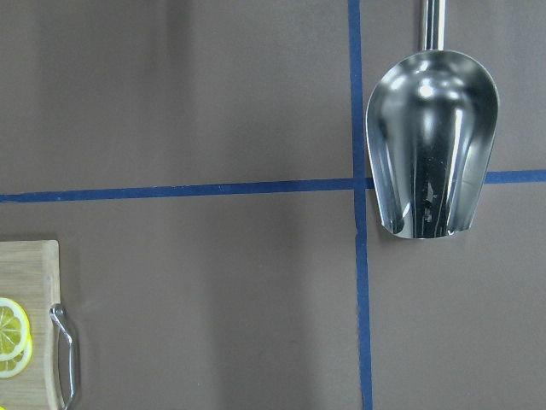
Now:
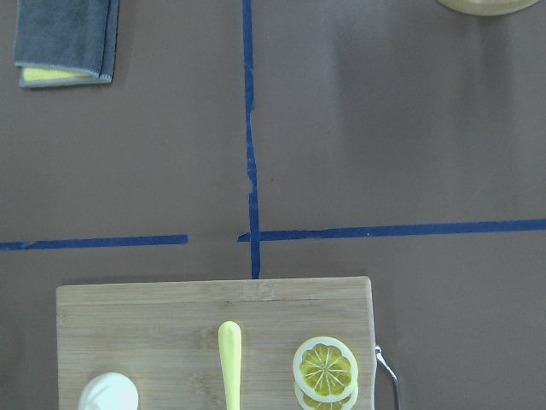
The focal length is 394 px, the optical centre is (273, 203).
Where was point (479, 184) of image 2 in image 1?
[157, 149]
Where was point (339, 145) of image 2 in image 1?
[35, 110]
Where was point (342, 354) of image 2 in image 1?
[14, 315]
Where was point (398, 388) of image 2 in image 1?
[80, 348]
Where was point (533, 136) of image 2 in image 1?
[207, 102]
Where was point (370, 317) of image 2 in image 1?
[47, 279]
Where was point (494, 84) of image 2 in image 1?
[175, 50]
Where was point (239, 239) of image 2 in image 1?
out of view
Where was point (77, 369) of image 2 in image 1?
out of view
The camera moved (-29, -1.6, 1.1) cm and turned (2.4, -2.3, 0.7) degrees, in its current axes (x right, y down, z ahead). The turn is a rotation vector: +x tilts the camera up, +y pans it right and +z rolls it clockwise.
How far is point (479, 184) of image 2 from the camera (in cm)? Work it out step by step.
Same point in image 1: (157, 149)
Lens distortion: small
Corrected for the turn = (157, 149) rotated by (-2.4, 2.3, -0.7) degrees = (174, 168)
Parallax in x = 174 − 479 = -305 px
Pixels from centre = 174 − 273 = -99 px
Depth = (focal length × move right − pixels from centre × move ahead) / parallax = (394 × (-29) − (-99) × 1.1) / (-305) = (-11426 − (-108.9)) / (-305) = -11317.1 / (-305) = 37.1 cm
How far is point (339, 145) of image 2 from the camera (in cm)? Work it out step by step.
Same point in image 1: (35, 110)
Lens distortion: small
Corrected for the turn = (35, 110) rotated by (-2.4, 2.3, -0.7) degrees = (57, 132)
Parallax in x = 57 − 339 = -282 px
Pixels from centre = 57 − 273 = -216 px
Depth = (focal length × move right − pixels from centre × move ahead) / parallax = (394 × (-29) − (-216) × 1.1) / (-282) = (-11426 − (-237.6)) / (-282) = -11188.4 / (-282) = 39.7 cm
